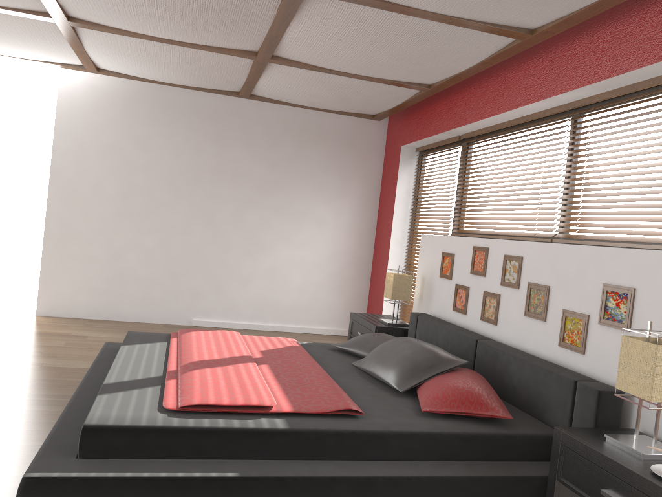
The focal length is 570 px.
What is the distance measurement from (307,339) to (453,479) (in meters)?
3.70

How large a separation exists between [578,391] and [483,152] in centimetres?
258

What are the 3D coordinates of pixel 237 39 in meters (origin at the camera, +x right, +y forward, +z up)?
(-0.63, 3.89, 1.42)

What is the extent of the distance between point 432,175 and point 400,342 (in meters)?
2.58

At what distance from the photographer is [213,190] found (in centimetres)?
599

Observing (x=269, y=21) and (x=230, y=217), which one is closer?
(x=269, y=21)

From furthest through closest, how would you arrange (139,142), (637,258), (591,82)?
(139,142) > (591,82) > (637,258)

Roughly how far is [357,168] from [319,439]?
4361 millimetres

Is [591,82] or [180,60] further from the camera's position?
[180,60]

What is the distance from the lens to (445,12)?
3.08m

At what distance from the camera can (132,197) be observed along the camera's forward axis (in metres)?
5.79

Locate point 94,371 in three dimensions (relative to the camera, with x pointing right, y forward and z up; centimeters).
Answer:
(-134, 326, -70)

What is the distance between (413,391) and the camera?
3125 mm

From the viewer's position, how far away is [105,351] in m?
3.75

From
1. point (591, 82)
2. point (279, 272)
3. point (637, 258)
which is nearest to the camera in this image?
point (637, 258)

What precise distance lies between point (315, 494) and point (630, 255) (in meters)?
1.77

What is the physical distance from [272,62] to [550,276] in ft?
8.43

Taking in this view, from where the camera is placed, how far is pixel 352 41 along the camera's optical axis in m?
3.60

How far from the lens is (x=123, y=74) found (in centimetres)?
534

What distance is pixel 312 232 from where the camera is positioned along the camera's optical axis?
6.28m

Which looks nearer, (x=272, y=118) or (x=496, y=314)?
(x=496, y=314)

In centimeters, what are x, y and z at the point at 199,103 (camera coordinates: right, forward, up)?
(-136, 591, 149)

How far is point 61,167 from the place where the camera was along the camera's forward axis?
18.4 ft
